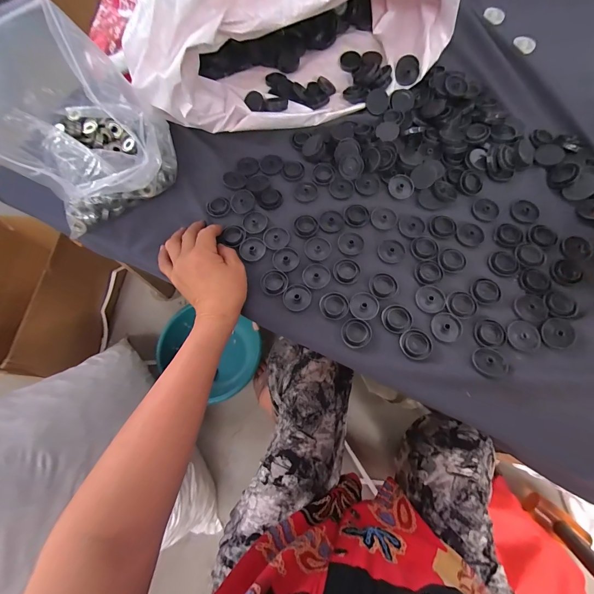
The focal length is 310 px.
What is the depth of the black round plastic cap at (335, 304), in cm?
37.0
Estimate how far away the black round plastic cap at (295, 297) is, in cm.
38.0
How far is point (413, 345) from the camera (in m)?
0.35
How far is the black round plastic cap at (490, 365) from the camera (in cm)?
33.4
